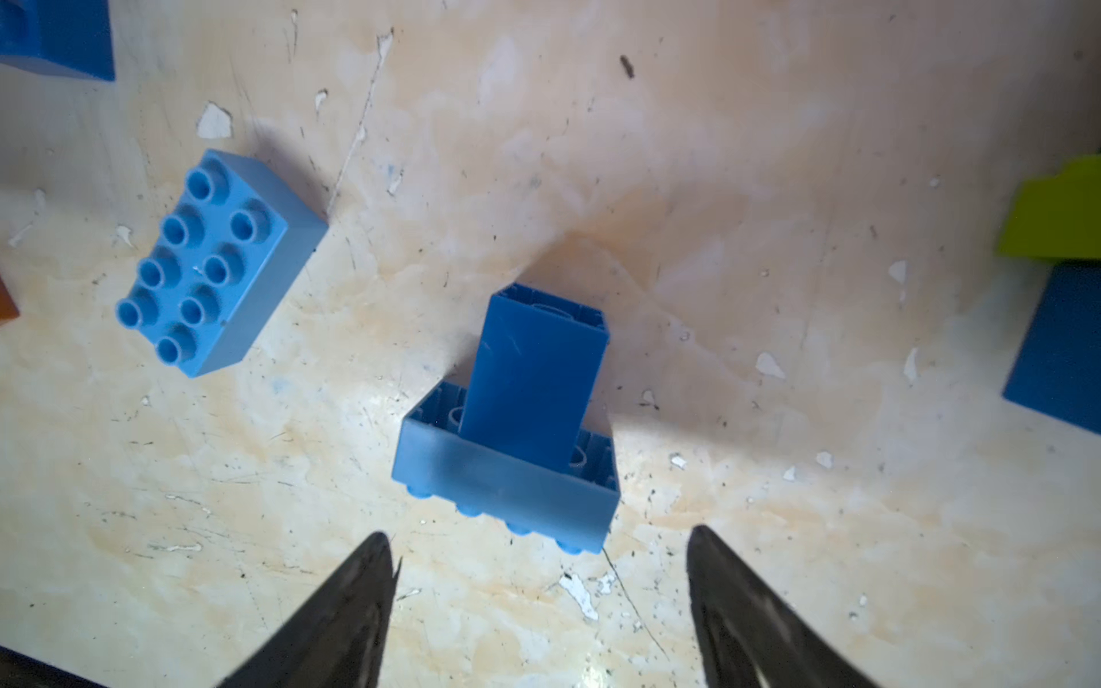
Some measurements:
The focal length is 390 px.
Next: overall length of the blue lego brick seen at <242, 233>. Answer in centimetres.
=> 6.5 centimetres.
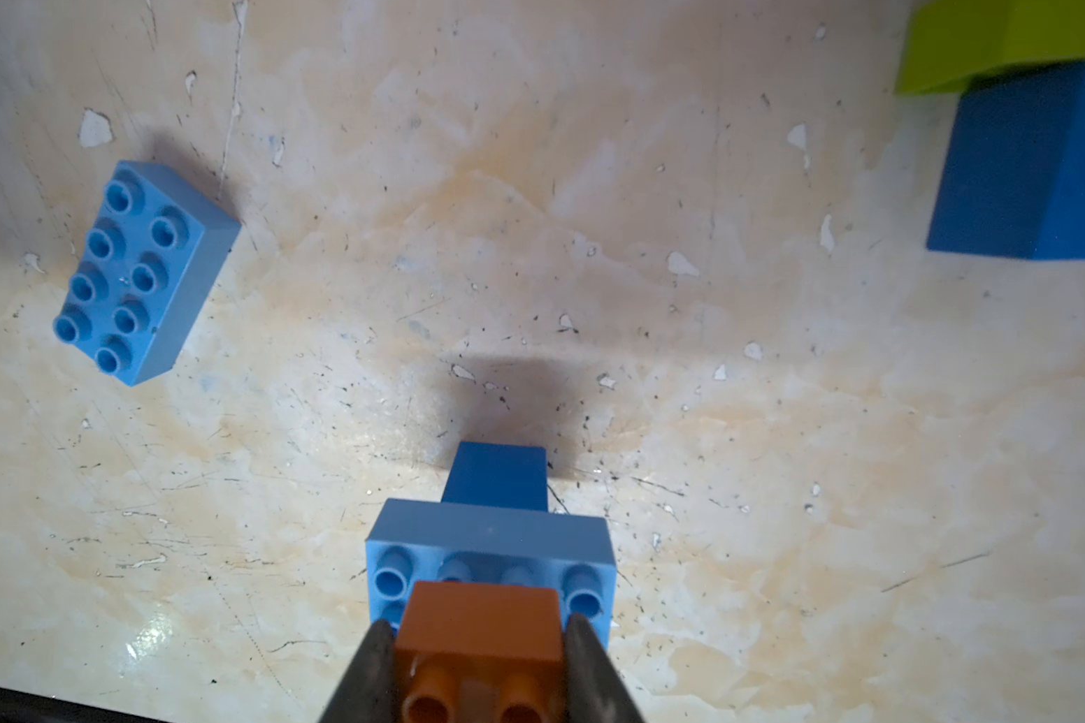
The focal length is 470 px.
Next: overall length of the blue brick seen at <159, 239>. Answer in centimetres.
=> 6.4 centimetres.
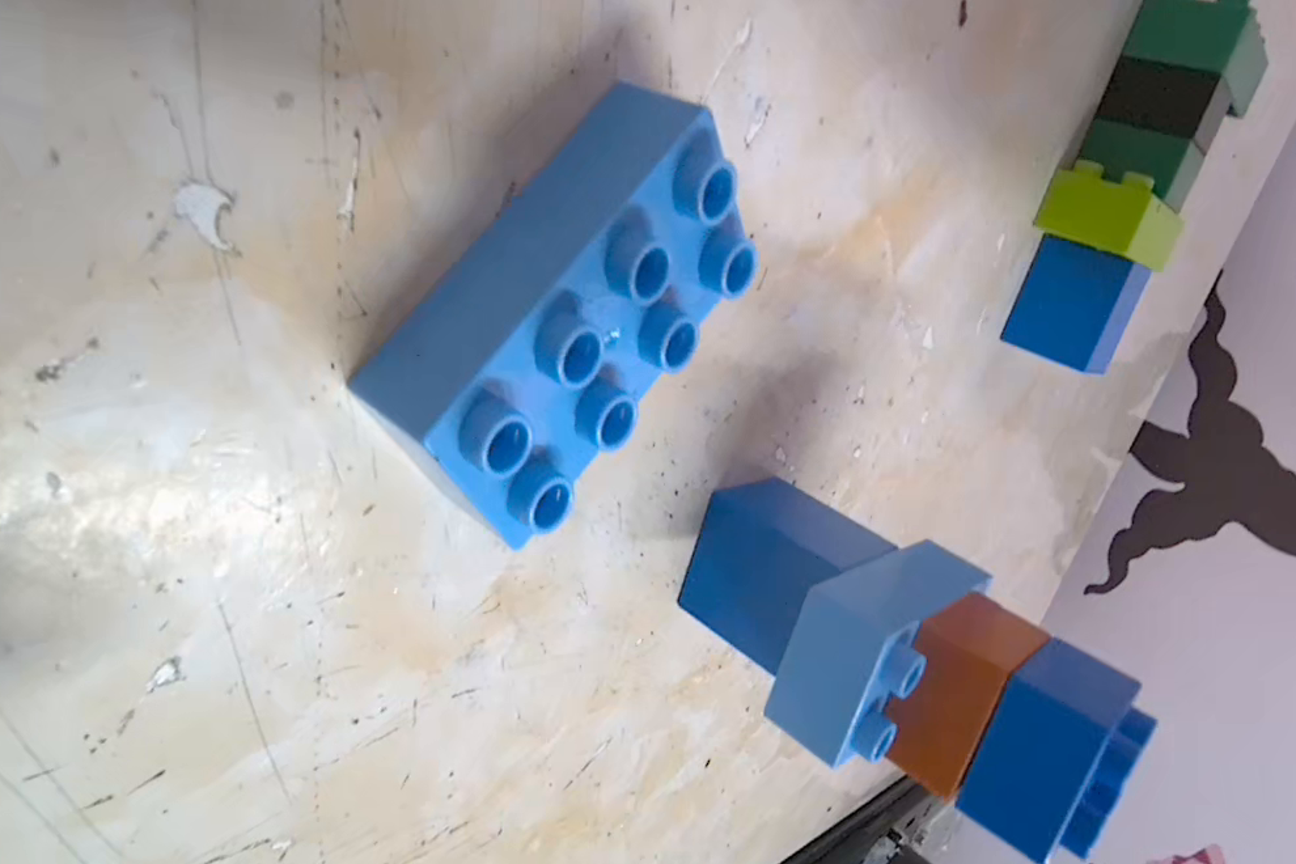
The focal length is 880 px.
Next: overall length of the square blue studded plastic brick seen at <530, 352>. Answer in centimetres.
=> 6.0 centimetres.
